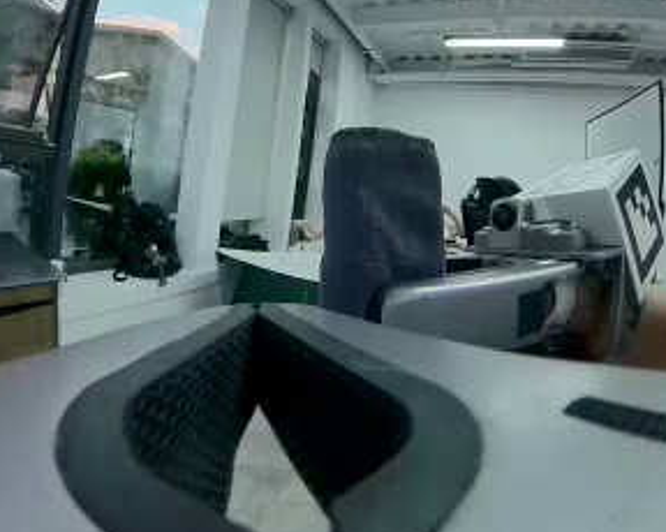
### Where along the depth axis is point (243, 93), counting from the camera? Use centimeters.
I'd estimate 233.1 centimeters.

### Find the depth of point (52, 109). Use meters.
Roughly 1.200 meters from the viewpoint.

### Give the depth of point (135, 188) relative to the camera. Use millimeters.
Roughly 1953 millimeters from the viewpoint.

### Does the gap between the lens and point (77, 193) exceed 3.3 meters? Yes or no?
No.

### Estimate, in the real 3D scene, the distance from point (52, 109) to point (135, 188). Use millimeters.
My estimate is 792 millimeters.

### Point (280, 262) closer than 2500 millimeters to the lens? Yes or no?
Yes.

